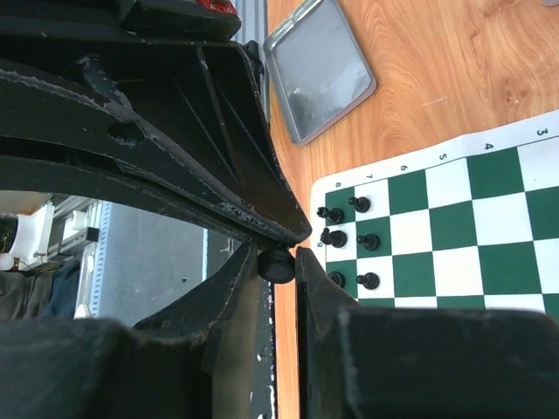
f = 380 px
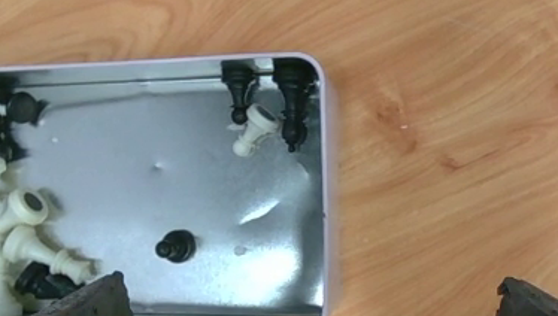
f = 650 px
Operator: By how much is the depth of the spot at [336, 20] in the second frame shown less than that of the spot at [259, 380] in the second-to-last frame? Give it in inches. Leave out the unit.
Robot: 4.2
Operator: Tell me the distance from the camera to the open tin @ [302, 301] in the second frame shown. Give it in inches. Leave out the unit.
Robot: 11.9
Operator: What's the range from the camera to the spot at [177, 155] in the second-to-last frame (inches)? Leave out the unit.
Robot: 4.2
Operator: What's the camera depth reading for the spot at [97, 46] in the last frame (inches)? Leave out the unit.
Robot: 13.0
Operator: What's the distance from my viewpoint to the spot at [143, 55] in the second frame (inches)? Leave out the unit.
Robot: 12.8
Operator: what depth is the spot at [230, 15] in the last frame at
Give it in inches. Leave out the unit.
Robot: 12.5
